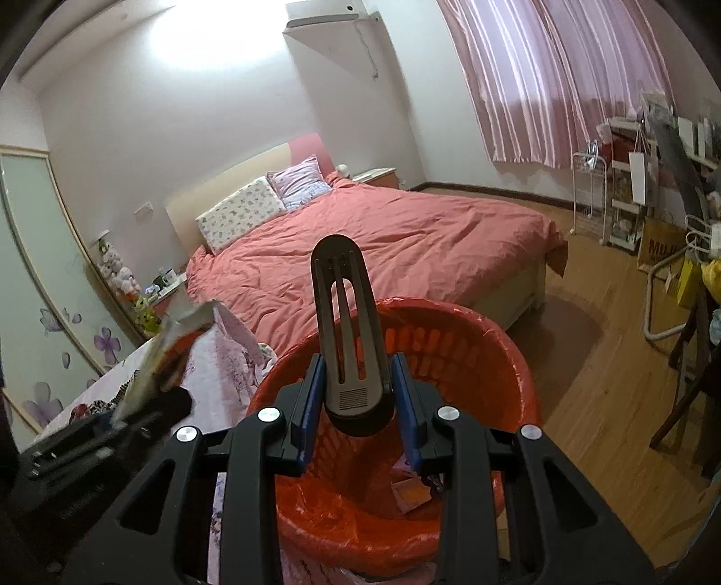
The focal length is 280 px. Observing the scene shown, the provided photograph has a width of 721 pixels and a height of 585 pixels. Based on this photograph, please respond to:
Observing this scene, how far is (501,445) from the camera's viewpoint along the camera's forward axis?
65mm

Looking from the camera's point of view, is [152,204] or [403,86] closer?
[152,204]

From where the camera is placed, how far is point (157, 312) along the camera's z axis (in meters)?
1.745

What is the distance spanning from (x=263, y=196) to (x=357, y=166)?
103.0cm

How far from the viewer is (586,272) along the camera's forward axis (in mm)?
1117

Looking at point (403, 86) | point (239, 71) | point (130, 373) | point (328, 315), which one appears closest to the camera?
point (328, 315)

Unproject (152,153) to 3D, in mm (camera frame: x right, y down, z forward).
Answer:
(-1699, -1143, 1569)

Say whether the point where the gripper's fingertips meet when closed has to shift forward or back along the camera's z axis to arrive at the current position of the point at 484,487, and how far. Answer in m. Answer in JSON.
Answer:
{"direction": "back", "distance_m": 0.081}

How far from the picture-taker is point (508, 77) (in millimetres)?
1378

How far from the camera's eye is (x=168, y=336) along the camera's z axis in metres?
0.121

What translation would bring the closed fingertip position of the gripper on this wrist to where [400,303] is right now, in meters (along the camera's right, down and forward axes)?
(0.043, -0.025, 0.181)

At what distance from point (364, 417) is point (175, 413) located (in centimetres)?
9.6

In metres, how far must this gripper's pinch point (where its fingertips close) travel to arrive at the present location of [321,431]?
0.261

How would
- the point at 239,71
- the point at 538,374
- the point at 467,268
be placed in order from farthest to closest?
the point at 239,71 > the point at 538,374 > the point at 467,268

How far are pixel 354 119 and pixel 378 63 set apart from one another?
31.34 inches

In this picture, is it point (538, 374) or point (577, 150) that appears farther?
point (577, 150)

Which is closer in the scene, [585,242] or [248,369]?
[248,369]

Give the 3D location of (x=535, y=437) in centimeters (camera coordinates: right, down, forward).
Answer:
(5.0, 4.2, 6.1)

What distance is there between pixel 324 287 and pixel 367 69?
3073 millimetres

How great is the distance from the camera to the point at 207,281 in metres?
1.426

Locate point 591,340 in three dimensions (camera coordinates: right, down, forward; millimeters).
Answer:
(937, 192, 828)

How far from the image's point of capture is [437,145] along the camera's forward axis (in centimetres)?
252.6

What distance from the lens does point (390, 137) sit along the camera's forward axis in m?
2.575

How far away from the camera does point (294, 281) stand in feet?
3.438

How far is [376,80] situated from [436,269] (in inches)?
102.97

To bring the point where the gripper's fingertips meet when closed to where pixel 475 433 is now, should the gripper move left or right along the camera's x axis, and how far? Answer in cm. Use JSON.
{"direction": "right", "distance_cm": 3.1}

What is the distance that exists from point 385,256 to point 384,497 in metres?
0.774
